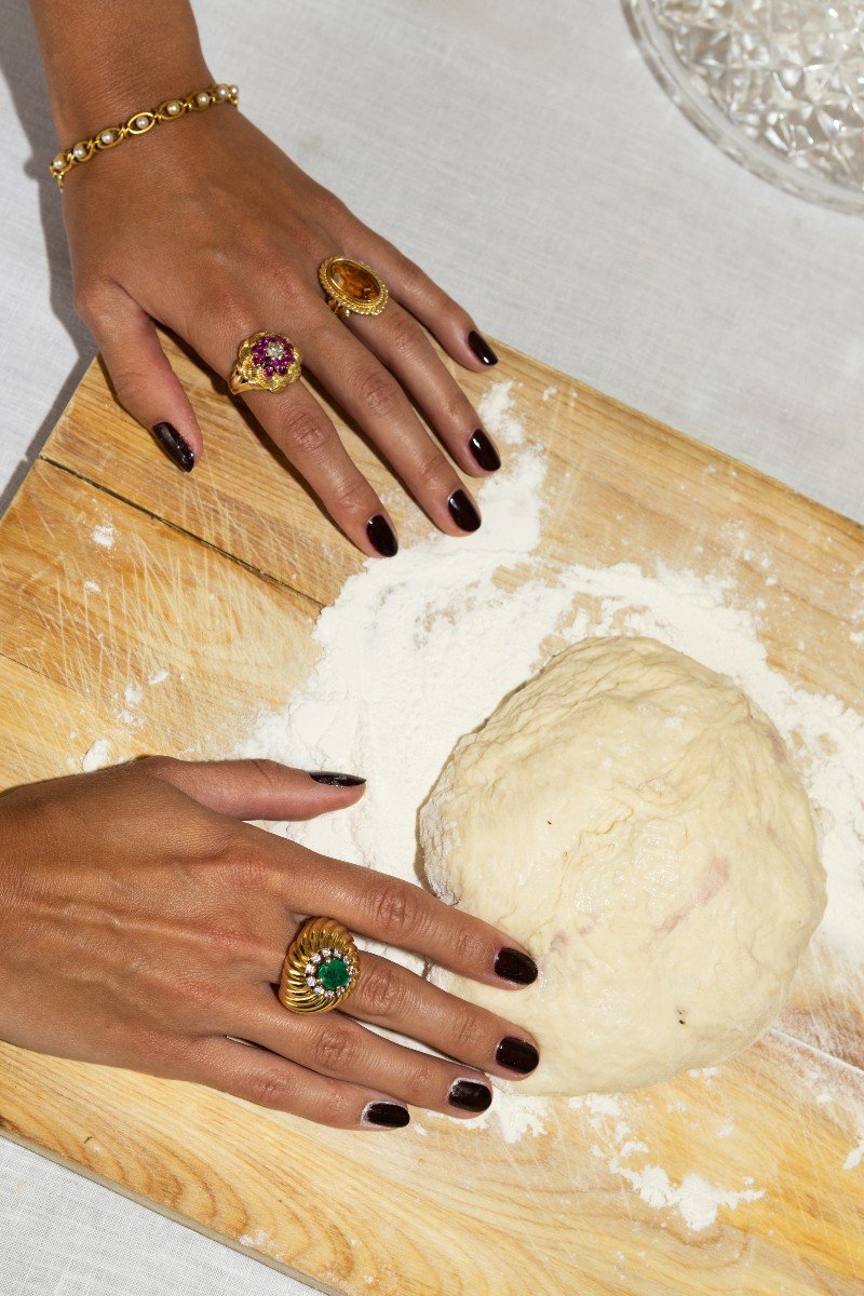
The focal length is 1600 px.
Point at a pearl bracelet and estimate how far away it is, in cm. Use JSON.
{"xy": [142, 125], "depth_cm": 51.8}
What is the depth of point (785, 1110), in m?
0.503
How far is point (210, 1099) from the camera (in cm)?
48.3
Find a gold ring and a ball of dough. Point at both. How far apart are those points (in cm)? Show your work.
Gold ring: pixel (319, 967), depth ≈ 45.4 cm
Ball of dough: pixel (630, 863), depth ≈ 47.5 cm
Gap across the image ≈ 9.4 cm
Depth gap = 47.5 - 45.4 = 2.1 cm
Distance = √(gap across the image² + depth gap²) = √(9.4² + 2.1²) = 9.6 cm
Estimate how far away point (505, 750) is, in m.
0.493
